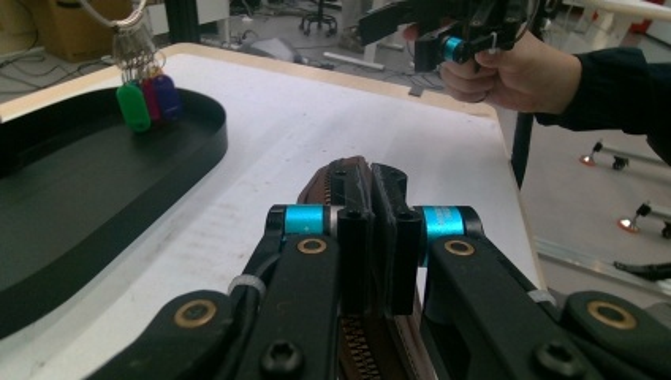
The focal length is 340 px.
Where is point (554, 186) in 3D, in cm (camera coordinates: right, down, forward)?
(107.0, -1.9, 166.8)

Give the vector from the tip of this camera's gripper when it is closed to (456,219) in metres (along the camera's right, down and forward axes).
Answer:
(0.022, 0.000, -0.025)

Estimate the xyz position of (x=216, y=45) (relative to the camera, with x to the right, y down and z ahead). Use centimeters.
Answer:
(-85.5, -103.5, 244.3)

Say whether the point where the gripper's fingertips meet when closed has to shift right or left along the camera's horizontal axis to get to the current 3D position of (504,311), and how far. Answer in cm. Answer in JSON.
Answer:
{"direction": "right", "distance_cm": 1.8}

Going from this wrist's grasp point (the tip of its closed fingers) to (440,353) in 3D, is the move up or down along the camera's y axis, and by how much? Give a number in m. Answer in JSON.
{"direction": "down", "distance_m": 0.028}

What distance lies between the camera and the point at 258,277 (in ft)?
0.233

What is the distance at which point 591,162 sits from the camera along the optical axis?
1.920 meters

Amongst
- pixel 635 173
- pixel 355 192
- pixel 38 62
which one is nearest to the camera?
pixel 355 192

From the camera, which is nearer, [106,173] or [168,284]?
[168,284]

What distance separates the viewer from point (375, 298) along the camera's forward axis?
90 millimetres

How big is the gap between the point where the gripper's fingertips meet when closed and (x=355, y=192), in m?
0.016

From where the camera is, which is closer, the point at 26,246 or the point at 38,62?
the point at 26,246

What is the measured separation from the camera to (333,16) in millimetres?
3426

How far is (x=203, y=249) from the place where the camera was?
0.235 metres

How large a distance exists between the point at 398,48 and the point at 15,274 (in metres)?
3.193

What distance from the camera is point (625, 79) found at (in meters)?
0.300

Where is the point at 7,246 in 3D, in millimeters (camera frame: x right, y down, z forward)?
(-211, 36, 219)

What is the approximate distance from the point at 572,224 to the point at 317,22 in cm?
306.7

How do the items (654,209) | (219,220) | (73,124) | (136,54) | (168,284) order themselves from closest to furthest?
(168,284) < (219,220) < (136,54) < (73,124) < (654,209)

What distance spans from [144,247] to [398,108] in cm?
35.5

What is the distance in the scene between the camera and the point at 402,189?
0.107m

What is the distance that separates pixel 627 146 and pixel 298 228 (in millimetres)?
2641

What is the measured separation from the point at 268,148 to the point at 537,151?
79.55 inches

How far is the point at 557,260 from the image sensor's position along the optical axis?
1.247 meters

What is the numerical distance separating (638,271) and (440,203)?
137.2 cm

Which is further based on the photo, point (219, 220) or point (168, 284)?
point (219, 220)

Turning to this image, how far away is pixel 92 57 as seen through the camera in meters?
2.144
